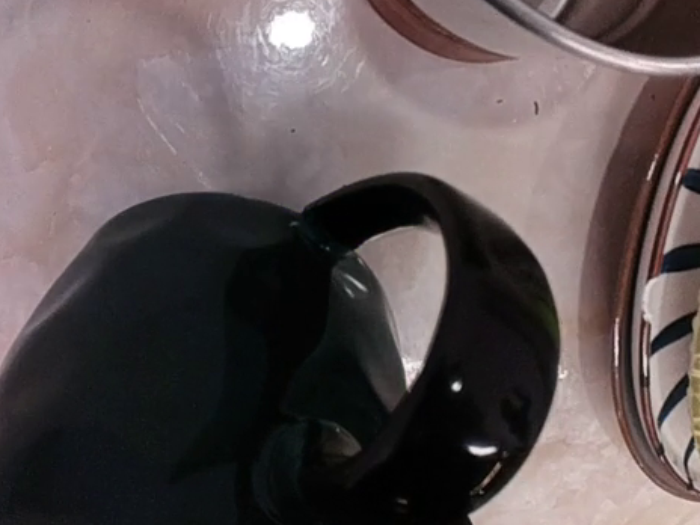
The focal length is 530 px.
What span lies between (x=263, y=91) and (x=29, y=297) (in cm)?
9.6

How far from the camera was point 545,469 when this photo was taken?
0.179 meters

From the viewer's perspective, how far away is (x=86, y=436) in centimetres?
7.0

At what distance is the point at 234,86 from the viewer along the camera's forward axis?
0.439 ft

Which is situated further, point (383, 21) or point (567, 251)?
point (567, 251)

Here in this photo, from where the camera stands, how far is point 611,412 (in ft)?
0.571

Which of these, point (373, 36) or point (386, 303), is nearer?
point (373, 36)

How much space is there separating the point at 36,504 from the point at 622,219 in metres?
0.165

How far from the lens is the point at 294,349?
0.093m

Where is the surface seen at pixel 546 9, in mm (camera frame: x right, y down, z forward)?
(54, -72, 131)

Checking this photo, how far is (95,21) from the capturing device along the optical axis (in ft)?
0.411

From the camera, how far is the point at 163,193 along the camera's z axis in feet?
0.461

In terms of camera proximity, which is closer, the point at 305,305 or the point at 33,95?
the point at 305,305

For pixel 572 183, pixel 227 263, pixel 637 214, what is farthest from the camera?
pixel 572 183

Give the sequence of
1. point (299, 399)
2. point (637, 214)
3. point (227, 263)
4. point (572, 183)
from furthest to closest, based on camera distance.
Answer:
point (572, 183), point (637, 214), point (227, 263), point (299, 399)

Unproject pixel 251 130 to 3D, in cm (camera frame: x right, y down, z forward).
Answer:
(-2.7, -3.5, 13.8)

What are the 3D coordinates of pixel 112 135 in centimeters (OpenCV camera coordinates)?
(-6.6, -3.4, 13.5)

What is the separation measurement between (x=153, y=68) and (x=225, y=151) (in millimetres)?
31

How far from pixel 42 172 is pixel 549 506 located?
0.212 m

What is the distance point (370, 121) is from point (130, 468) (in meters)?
0.104

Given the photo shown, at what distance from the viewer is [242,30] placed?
0.130m

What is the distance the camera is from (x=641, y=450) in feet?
0.488

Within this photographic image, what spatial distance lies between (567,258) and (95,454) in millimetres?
139
